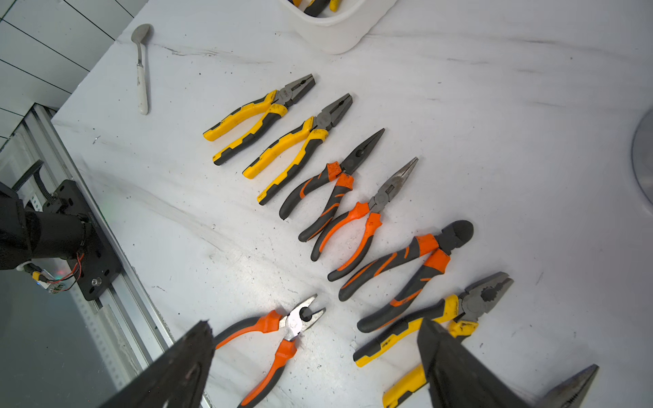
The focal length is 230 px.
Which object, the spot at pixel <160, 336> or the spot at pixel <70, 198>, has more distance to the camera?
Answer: spot at pixel <70, 198>
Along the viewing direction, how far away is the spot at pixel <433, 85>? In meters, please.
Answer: 0.28
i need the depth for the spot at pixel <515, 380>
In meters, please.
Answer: 0.22
